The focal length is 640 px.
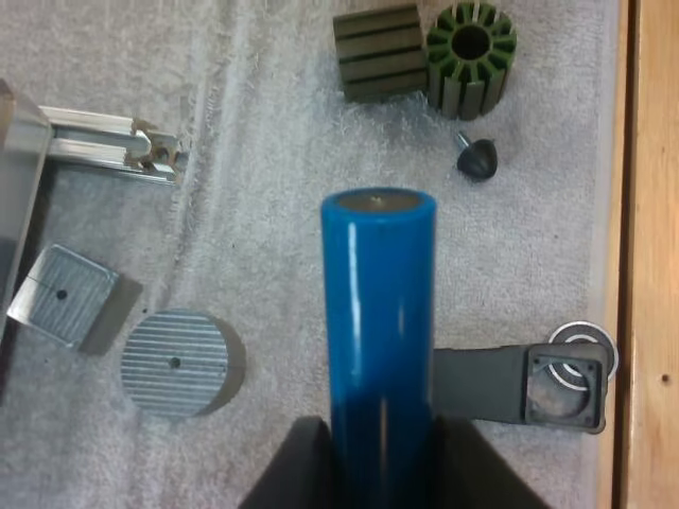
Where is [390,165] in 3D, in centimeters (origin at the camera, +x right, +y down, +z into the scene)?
(1.9, -5.0, 32.4)

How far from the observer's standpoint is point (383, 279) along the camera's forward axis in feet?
0.262

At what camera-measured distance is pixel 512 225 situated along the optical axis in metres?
0.313

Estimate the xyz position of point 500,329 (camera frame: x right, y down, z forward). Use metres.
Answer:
(0.069, 0.030, 0.305)

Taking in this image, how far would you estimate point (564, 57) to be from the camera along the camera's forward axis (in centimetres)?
32.5

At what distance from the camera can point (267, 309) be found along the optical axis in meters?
0.317

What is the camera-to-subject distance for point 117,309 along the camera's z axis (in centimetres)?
30.9

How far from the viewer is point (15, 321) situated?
1.074 feet

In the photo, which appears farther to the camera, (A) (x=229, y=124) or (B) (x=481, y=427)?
(A) (x=229, y=124)

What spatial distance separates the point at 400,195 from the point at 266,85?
0.270 metres

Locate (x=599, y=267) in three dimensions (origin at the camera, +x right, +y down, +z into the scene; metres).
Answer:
(0.116, 0.001, 0.306)

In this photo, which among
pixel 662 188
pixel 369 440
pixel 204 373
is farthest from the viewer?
pixel 662 188

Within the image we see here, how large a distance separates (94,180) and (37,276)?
0.205 feet

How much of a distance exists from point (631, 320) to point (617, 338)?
0.034ft

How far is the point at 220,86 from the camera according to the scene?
1.113 ft

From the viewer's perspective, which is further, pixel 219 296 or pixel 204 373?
pixel 219 296

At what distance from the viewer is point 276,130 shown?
1.093 ft

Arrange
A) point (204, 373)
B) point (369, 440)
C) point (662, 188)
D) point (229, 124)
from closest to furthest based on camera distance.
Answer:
point (369, 440) → point (204, 373) → point (662, 188) → point (229, 124)

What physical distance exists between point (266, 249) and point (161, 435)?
10.2 centimetres

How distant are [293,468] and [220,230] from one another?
0.848 feet

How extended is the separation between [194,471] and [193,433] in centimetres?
1.7

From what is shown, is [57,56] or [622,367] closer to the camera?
[622,367]

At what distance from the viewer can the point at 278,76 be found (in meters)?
0.338
